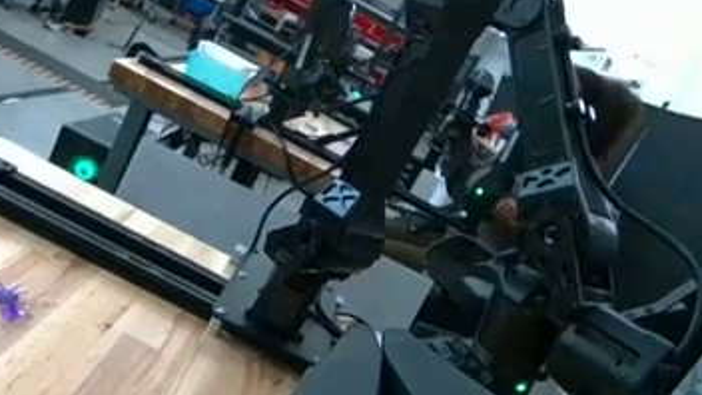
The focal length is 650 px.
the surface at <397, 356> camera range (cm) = 9
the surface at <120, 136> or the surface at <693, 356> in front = surface at <693, 356>
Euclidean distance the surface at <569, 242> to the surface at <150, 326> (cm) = 36
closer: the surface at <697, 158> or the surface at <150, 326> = surface at <150, 326>
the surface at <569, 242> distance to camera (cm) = 46
